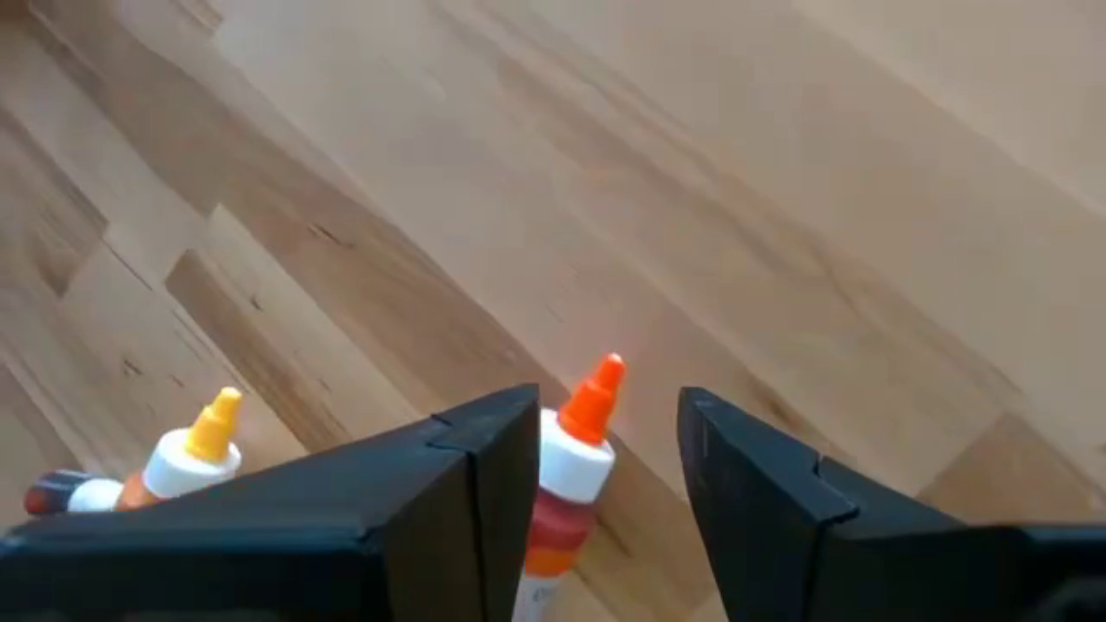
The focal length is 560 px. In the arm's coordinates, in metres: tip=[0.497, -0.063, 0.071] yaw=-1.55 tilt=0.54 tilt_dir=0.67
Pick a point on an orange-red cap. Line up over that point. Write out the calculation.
Orange-red cap: at (581, 432)
Spot straight below the gripper: (676, 383)
Gap right in the image ~ -0.024 m
Gap up in the image ~ -0.013 m
Image right, in the arm's axes = (cos(yaw), sin(yaw)) = (cos(-1.55), sin(-1.55)) = (0.021, -1.000)
Image up, in the arm's axes = (-sin(yaw), cos(yaw)) = (1.000, 0.021)
Move = gap right * image right + gap up * image up = -0.024 * (0.021, -1.000) + (-0.013) * (1.000, 0.021) = (-0.014, 0.024) m
New position = tip + move = (0.497, -0.063) + (-0.014, 0.024) = (0.483, -0.039) m
Length of the move = sqrt((-0.014)**2 + 0.024**2) = 0.028 m
Lined up before the move (within 0.02 m)? 0.028 >= 0.02, so no
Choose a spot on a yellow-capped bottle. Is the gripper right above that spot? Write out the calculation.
Yellow-capped bottle: at (197, 439)
Spot straight below the gripper: (676, 383)
Gap right in the image ~ -0.165 m
Gap up in the image ~ -0.022 m
Image right, in the arm's axes = (cos(yaw), sin(yaw)) = (cos(-1.55), sin(-1.55)) = (0.021, -1.000)
Image up, in the arm's axes = (-sin(yaw), cos(yaw)) = (1.000, 0.021)
Move = gap right * image right + gap up * image up = -0.165 * (0.021, -1.000) + (-0.022) * (1.000, 0.021) = (-0.025, 0.165) m
New position = tip + move = (0.497, -0.063) + (-0.025, 0.165) = (0.472, 0.102) m
Length of the move = sqrt((-0.025)**2 + 0.165**2) = 0.167 m
Lined up (within 0.02 m)? 0.167 >= 0.02, so no
